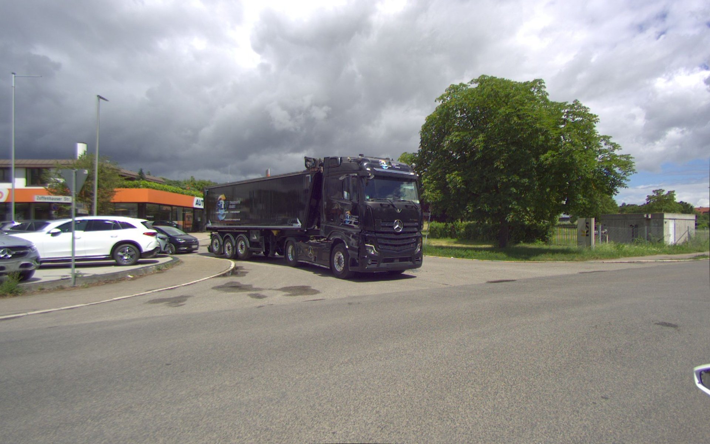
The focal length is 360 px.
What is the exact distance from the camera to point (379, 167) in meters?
10.7

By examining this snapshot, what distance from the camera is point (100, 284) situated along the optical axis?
9.22 meters

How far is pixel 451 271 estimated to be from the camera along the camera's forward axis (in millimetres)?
12565

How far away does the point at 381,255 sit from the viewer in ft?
36.1

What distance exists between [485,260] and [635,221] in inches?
1192

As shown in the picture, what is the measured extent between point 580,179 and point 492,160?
5.39 m

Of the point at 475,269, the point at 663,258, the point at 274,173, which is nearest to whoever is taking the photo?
the point at 475,269

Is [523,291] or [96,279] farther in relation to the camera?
[96,279]

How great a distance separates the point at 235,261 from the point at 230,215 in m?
2.99

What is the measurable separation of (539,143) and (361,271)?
1332 cm

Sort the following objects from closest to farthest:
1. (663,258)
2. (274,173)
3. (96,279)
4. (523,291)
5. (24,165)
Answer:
(523,291)
(96,279)
(274,173)
(663,258)
(24,165)

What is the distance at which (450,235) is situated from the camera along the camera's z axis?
4344 cm

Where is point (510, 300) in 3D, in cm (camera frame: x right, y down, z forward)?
(315, 151, 751)

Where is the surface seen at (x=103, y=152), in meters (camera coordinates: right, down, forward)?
(-21.47, -5.85, 30.75)

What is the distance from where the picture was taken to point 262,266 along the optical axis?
1338 centimetres

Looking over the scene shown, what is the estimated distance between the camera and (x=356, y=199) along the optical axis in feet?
34.7

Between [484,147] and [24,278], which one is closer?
[24,278]

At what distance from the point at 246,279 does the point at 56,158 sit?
2794 centimetres

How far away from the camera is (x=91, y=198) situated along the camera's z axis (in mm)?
28787

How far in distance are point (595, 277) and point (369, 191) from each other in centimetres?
761

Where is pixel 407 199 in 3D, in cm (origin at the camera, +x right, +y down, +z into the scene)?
(155, -76, 1129)

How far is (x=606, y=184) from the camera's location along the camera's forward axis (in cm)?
1938

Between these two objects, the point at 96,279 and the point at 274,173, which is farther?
the point at 274,173
